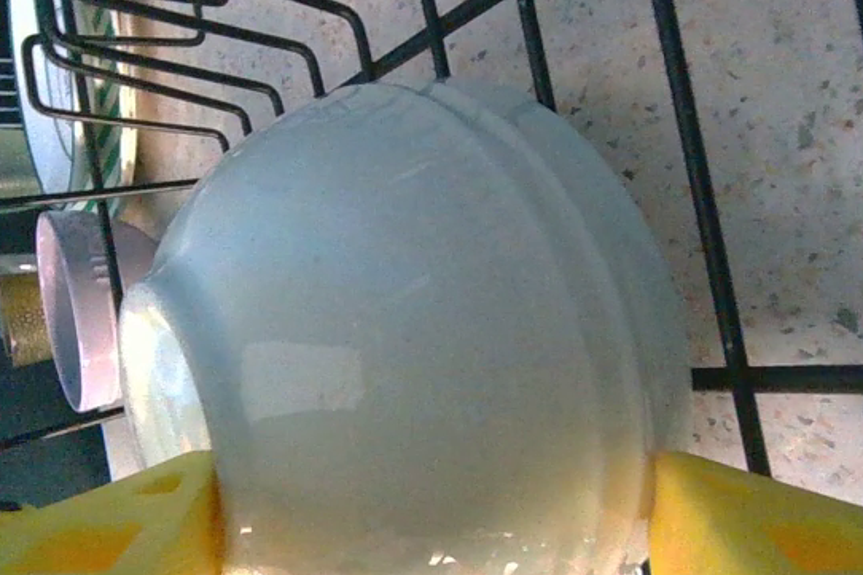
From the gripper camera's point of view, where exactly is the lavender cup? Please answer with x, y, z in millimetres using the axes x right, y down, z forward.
(-180, 22, 309)
